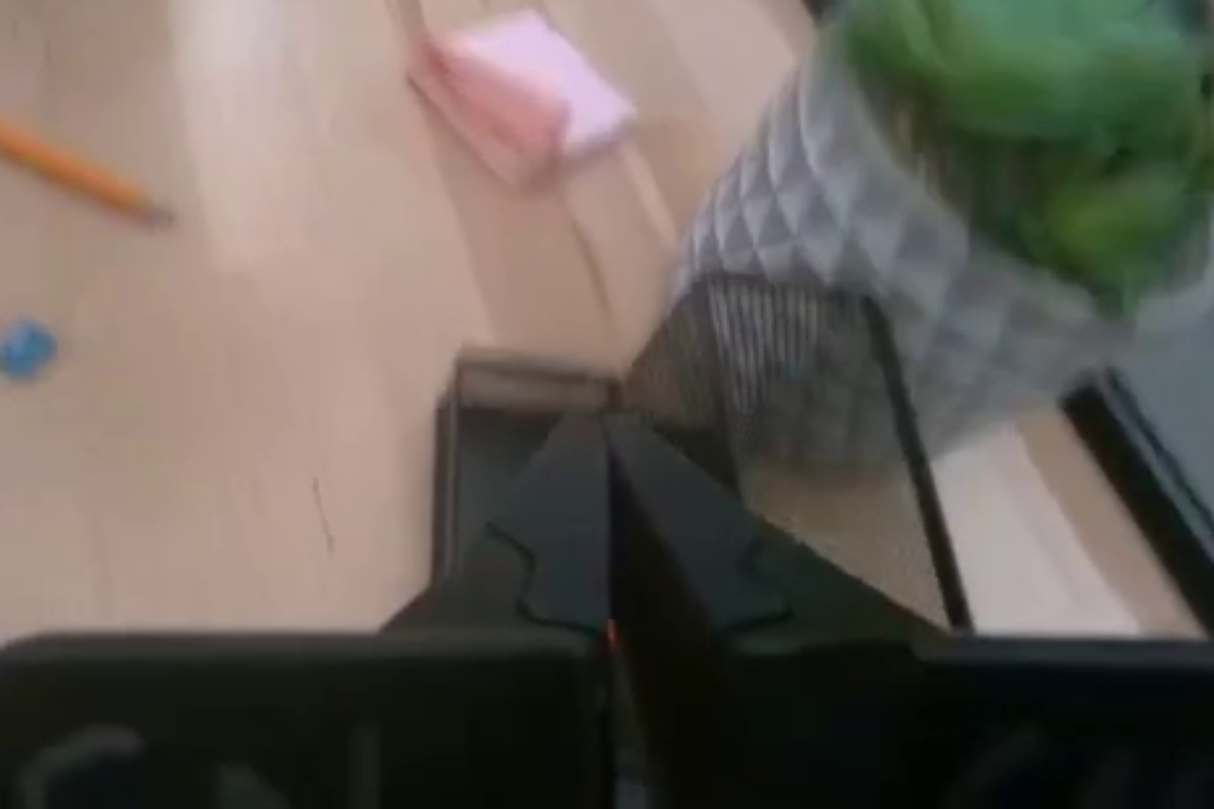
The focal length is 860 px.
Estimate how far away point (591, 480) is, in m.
0.086
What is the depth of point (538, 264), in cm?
33.5
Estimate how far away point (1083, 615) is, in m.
0.325
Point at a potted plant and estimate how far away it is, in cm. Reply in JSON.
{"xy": [1023, 119], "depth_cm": 21.0}
